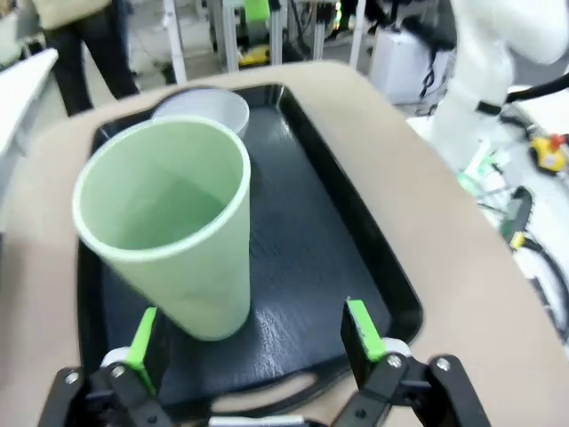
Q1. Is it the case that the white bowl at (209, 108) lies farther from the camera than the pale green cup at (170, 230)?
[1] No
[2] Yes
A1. [2] Yes

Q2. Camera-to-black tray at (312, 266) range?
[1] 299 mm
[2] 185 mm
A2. [1] 299 mm

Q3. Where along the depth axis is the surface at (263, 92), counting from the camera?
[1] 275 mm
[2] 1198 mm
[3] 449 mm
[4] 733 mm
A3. [3] 449 mm

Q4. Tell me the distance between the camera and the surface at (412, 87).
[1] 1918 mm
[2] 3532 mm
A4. [1] 1918 mm

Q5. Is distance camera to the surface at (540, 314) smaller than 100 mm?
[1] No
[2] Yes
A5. [1] No

